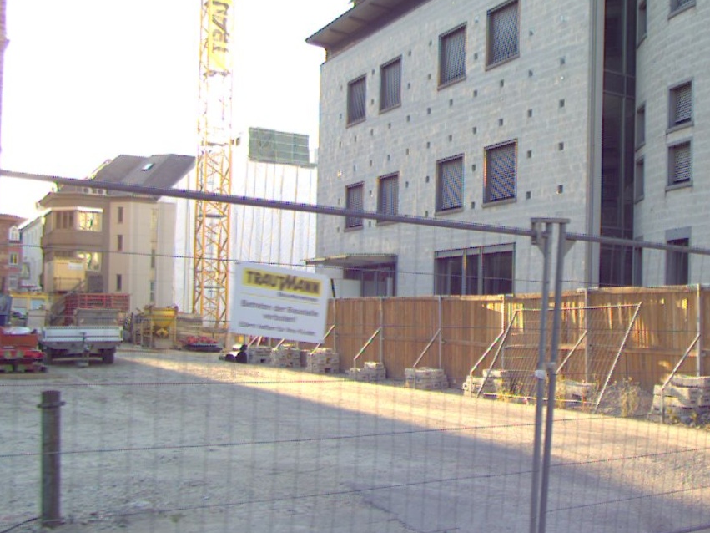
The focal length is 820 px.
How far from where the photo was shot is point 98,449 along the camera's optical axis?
808 cm

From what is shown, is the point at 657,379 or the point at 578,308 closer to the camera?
the point at 657,379

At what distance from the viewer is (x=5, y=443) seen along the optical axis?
8507 mm

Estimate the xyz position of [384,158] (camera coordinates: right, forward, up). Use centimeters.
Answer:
(100, 2718, 340)

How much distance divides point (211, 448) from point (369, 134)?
68.1ft

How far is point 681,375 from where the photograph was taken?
11903 millimetres

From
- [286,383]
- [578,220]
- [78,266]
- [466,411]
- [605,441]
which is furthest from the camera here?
[78,266]

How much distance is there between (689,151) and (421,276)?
32.5 feet

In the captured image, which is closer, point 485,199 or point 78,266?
point 485,199

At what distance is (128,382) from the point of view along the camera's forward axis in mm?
14907

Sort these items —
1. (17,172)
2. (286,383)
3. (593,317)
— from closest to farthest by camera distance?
(17,172) → (593,317) → (286,383)

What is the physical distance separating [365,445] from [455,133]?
54.2 ft

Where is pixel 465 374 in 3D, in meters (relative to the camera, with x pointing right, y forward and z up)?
(2.24, 16.36, -2.09)

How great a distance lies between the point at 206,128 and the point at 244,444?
5420 cm

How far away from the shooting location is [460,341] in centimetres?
1797

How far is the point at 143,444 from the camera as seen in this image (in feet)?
28.0

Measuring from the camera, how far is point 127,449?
8240 millimetres

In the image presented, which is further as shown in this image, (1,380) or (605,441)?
(1,380)

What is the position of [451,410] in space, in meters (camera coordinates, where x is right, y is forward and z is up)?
(1.36, 11.30, -1.93)

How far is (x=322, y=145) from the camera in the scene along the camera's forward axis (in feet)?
103

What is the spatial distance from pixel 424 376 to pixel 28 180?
15603mm

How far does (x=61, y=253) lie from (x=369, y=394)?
6317 centimetres

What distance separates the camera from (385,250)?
1053 inches
